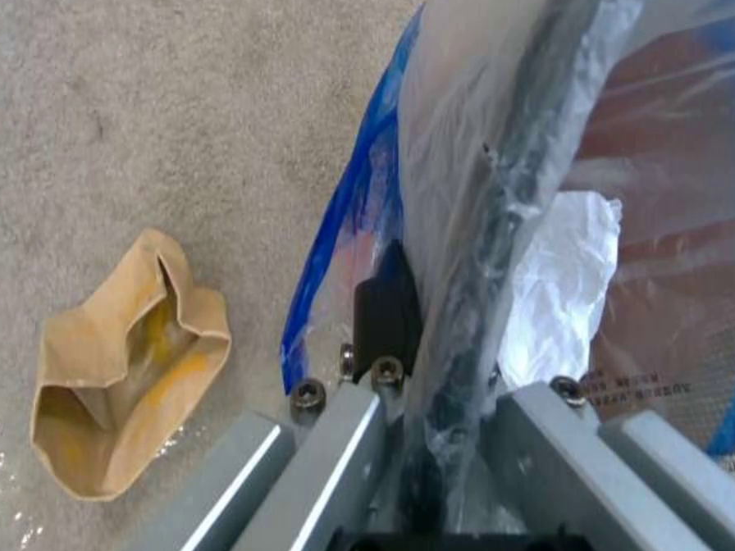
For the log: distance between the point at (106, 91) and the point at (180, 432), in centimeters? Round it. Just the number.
25
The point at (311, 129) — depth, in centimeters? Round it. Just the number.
40
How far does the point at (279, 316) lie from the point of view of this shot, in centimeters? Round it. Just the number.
41
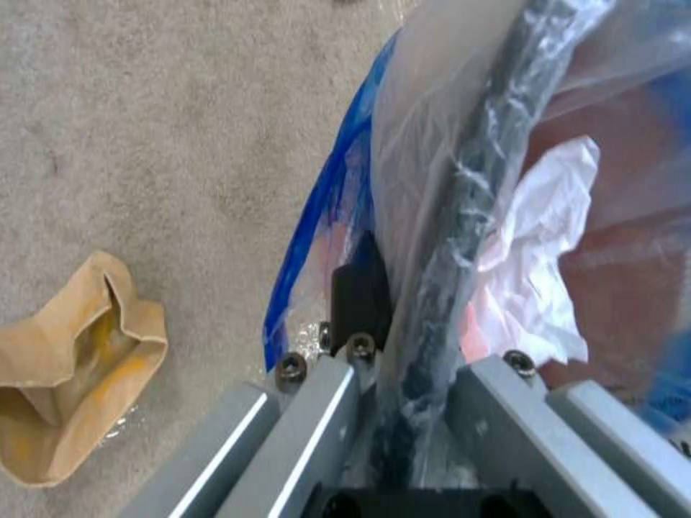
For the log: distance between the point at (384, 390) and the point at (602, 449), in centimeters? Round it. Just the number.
5
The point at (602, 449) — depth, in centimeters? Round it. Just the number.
7
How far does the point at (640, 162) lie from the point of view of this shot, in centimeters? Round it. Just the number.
17
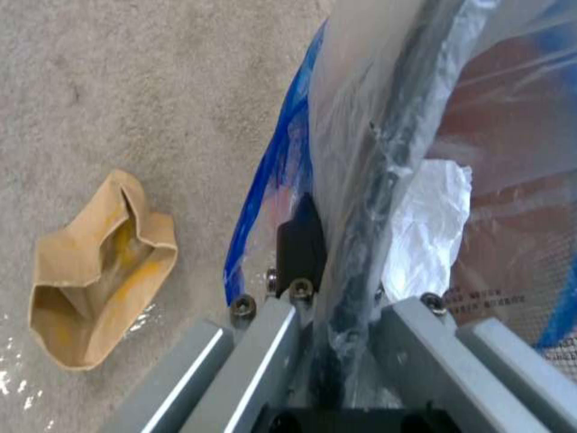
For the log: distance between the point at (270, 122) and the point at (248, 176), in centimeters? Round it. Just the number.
7
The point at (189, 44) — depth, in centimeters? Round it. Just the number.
38
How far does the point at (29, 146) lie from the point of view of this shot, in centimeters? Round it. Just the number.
34
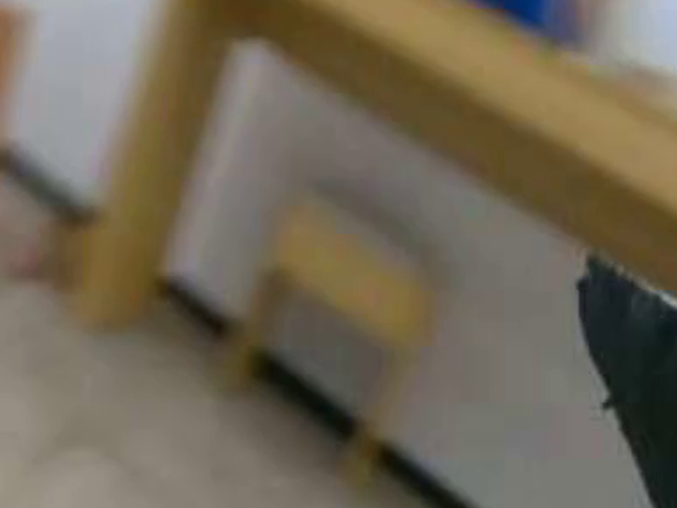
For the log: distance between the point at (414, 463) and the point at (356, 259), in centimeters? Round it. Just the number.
45
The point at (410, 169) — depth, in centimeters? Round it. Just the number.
215
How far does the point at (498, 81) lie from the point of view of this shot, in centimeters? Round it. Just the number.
164
